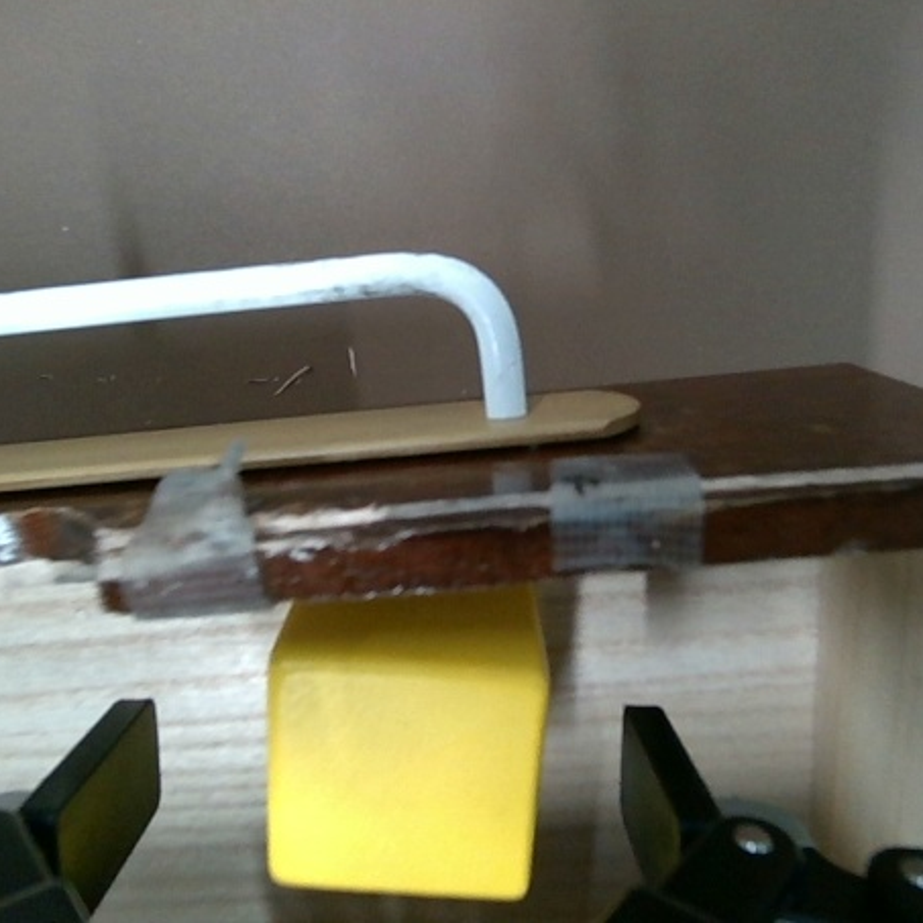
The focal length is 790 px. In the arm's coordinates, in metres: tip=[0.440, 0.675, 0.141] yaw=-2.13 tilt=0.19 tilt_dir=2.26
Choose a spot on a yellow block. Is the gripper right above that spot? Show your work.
Yellow block: pixel (406, 699)
Where the gripper would land: (397, 724)
Offset right in the picture ≈ 0.004 m
Offset up in the picture ≈ 0.018 m
Picture right, in the arm's axes = (cos(yaw), sin(yaw)) = (cos(-2.13), sin(-2.13)) = (-0.531, -0.848)
Picture up, in the arm's axes = (-sin(yaw), cos(yaw)) = (0.848, -0.531)
Move = offset right × picture right + offset up × picture up = 0.004 × (-0.531, -0.848) + 0.018 × (0.848, -0.531) = (0.013, -0.013) m
Target = tip + move = (0.440, 0.675) + (0.013, -0.013) = (0.453, 0.662) m
Distance to move = √(0.013² + (-0.013)²) = 0.018 m
Lined up (within 0.02 m)? 0.018 < 0.02, so yes
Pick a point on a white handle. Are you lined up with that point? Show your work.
White handle: pixel (377, 276)
Where the gripper would land: (397, 724)
Offset right in the picture ≈ 0.000 m
Offset up in the picture ≈ 0.092 m
Picture right, in the arm's axes = (cos(yaw), sin(yaw)) = (cos(-2.13), sin(-2.13)) = (-0.531, -0.848)
Picture up, in the arm's axes = (-sin(yaw), cos(yaw)) = (0.848, -0.531)
Move = offset right × picture right + offset up × picture up = 0.000 × (-0.531, -0.848) + 0.092 × (0.848, -0.531) = (0.078, -0.049) m
Target = tip + move = (0.440, 0.675) + (0.078, -0.049) = (0.518, 0.626) m
Distance to move = √(0.078² + (-0.049)²) = 0.092 m
Lined up (within 0.02 m)? 0.092 ≥ 0.02, so no
